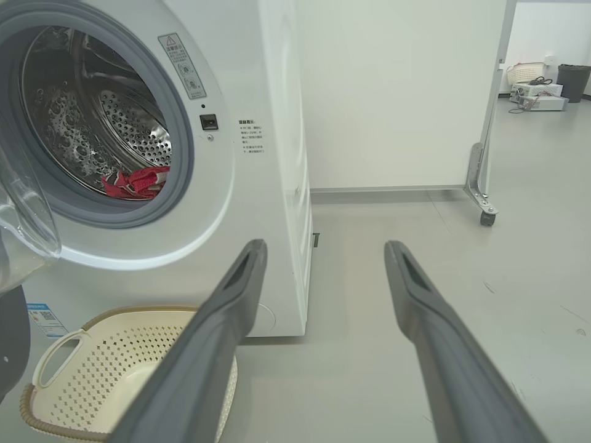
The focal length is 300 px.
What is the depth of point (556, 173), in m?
1.418
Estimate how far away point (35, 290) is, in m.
0.572
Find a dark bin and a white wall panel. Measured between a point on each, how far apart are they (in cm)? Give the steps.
Dark bin: pixel (574, 80), depth: about 315.0 cm
White wall panel: pixel (400, 92), depth: about 98.0 cm
Offset in the image plane: about 290.0 cm
Depth offset = 315.0 - 98.0 = 217.0 cm
Distance = sqrt(offset in the image plane^2 + depth offset^2) = sqrt(290.0^2 + 217.0^2) = 362.2 cm
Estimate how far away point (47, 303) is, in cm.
59.3
